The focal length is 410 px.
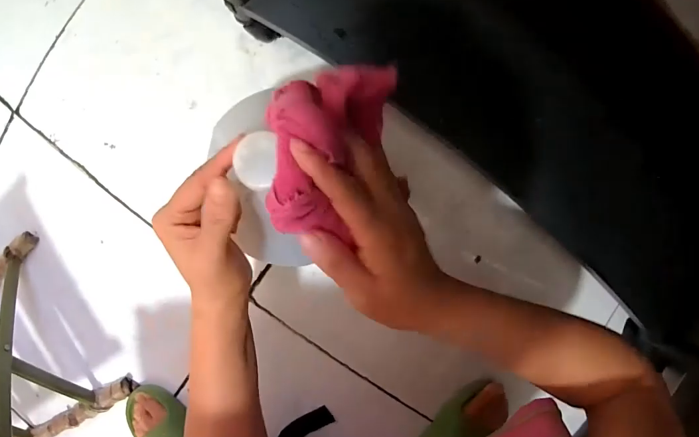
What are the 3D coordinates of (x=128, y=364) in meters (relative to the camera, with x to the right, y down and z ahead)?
(-0.334, 0.224, 0.533)

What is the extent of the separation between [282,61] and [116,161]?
276 millimetres

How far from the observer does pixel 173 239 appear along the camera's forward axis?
0.27 meters

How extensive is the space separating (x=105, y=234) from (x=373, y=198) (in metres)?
0.45

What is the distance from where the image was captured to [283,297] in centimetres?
54.6

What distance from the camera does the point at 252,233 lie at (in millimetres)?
337

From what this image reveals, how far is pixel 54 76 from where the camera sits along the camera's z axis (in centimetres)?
49.7

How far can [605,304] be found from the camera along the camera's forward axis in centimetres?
56.0

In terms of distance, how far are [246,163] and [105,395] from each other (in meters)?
0.51

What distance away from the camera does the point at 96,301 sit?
523 mm

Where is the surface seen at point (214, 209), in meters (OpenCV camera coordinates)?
(-0.084, -0.006, 0.244)

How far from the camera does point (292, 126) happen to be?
0.24 metres

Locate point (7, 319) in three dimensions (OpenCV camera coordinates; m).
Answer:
(-0.465, 0.137, 0.404)

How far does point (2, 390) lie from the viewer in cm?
32.6

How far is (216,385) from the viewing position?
290 mm
